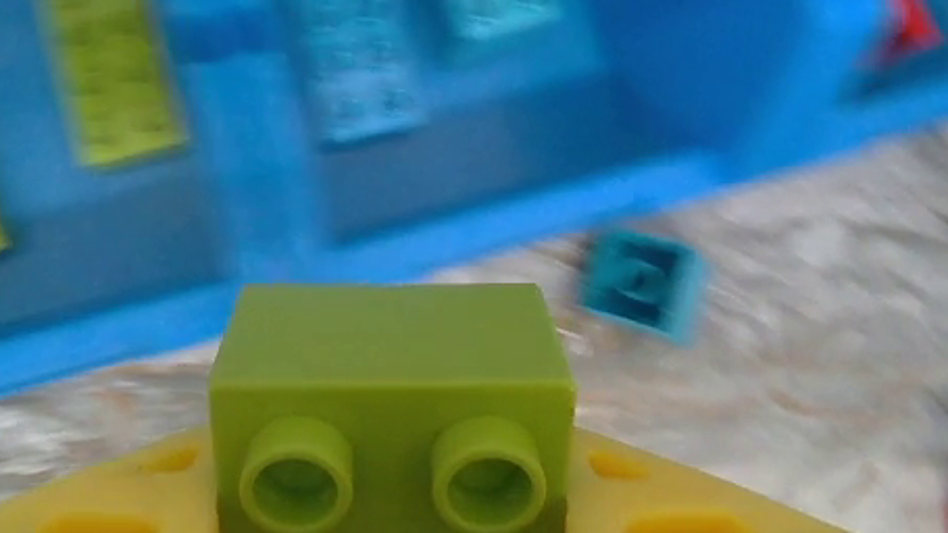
### Which side of the image would the yellow-green lego near (390,396) move toward on its way to the teal lego near (646,284), the left or the right?
Options: left | right
right

### If the gripper fingers can only open to 20 mm, is the teal lego near (646,284) too wide to fit between them?
Options: No | Yes
Yes

### quick depth q: does the teal lego near (646,284) need to go farther from the cam or closer to the cam to get to the yellow-green lego near (390,396)?
Options: closer | farther
closer

